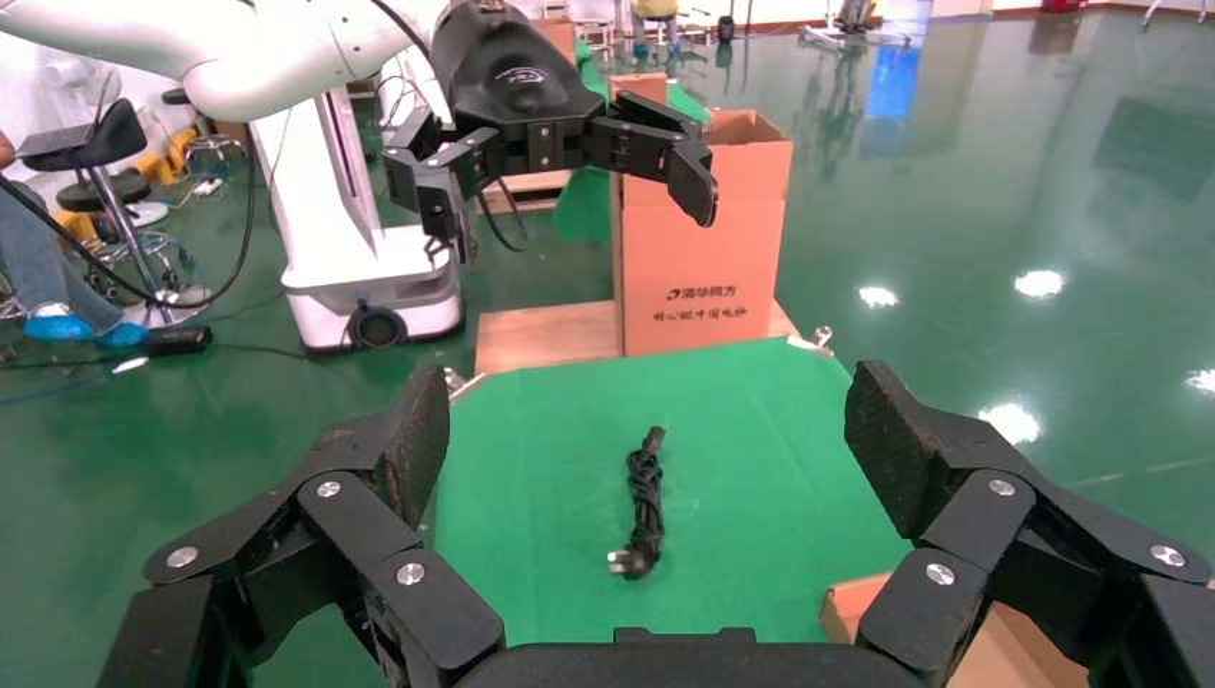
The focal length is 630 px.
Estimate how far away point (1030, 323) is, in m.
2.146
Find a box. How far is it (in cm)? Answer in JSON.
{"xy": [694, 271], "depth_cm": 164.9}
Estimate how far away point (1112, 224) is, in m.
2.744
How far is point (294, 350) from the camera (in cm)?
235.7
